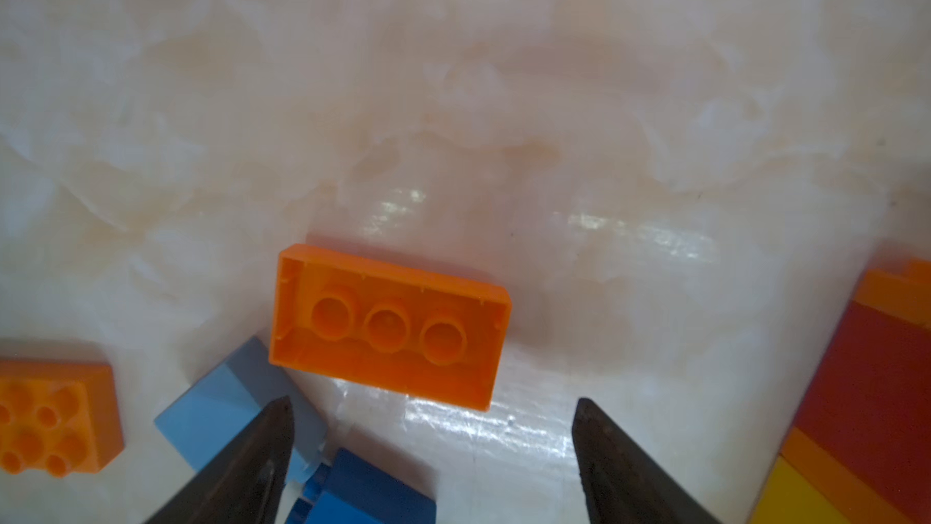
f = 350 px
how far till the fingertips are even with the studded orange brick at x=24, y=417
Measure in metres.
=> 0.012 metres.
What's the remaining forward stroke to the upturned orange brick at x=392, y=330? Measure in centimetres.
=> 1.3 centimetres.
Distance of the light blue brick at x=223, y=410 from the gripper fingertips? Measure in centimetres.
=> 6.2 centimetres.
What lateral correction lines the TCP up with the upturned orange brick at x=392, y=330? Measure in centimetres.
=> Left: 1.2 centimetres.
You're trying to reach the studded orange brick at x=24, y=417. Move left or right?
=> Left.
